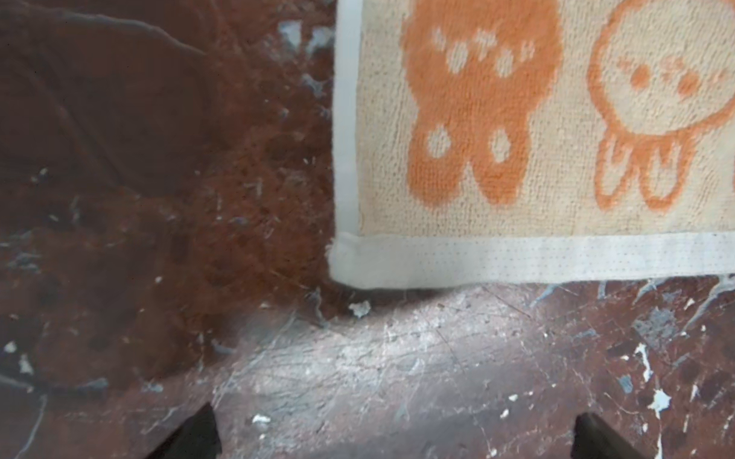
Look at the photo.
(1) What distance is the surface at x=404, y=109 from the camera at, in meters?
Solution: 0.111 m
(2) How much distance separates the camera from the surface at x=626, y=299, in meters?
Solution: 0.141 m
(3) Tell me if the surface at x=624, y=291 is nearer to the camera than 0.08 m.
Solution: no
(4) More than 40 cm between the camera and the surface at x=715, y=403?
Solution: no
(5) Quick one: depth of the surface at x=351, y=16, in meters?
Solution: 0.102 m
